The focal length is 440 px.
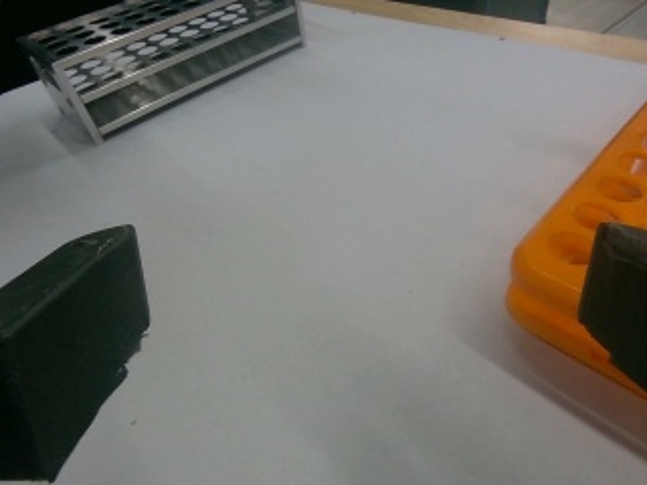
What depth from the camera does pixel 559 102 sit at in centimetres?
33.0

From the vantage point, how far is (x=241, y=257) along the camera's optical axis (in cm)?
26.0

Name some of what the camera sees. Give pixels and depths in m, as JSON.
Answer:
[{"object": "metal rack", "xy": [166, 51], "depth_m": 0.394}]

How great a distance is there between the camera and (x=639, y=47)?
417mm

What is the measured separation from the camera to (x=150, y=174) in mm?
339

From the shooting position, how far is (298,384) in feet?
0.646

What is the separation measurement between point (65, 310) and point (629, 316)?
3.57 inches

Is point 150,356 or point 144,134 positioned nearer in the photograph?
point 150,356

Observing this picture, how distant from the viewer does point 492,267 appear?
22.7 centimetres

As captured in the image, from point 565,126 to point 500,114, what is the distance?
0.152 ft

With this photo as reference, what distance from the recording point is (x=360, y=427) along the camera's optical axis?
0.179 meters

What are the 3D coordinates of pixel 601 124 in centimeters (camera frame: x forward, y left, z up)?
(30.2, -19.5, 8.3)

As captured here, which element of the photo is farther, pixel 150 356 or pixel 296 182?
pixel 296 182

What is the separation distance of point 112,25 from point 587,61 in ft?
1.357

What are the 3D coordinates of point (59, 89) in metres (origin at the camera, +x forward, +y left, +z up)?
(0.372, 0.223, 0.129)

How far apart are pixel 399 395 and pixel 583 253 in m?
0.093

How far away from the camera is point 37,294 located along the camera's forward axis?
0.063m

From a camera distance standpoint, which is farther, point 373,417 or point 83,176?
point 83,176
